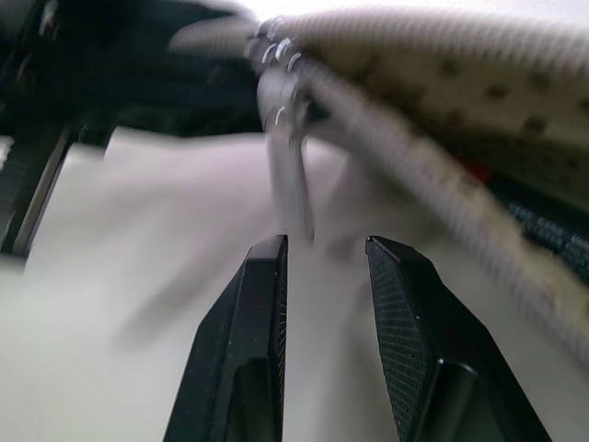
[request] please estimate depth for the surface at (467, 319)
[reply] 65 mm
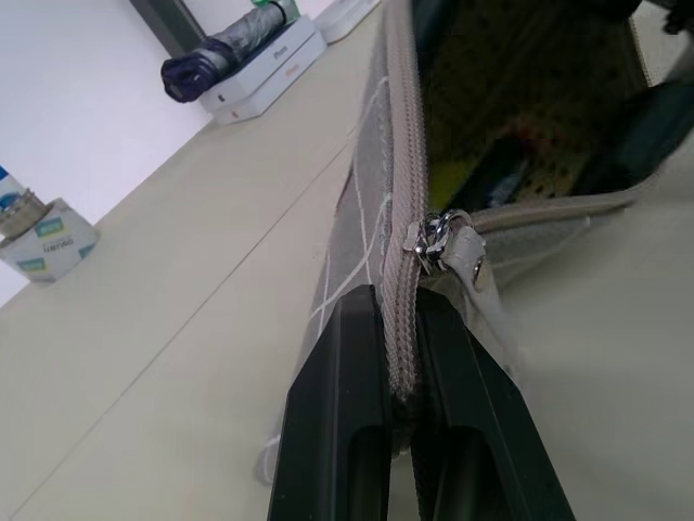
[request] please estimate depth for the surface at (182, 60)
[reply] 508 mm
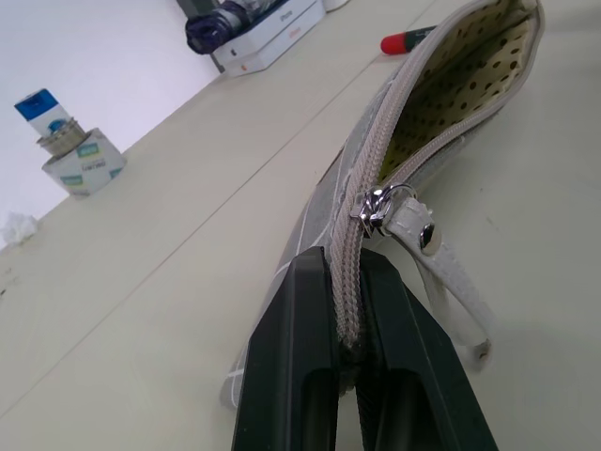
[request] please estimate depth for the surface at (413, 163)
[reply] 94 mm
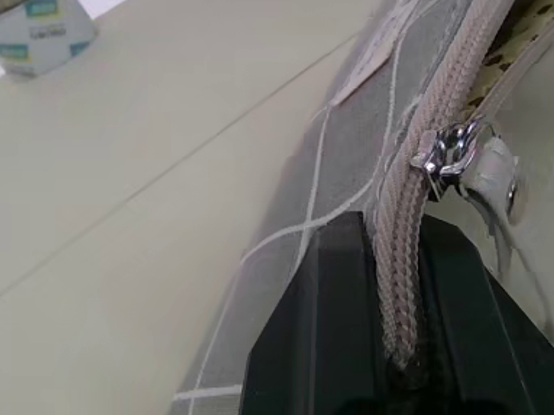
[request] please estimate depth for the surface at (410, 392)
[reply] 68 mm
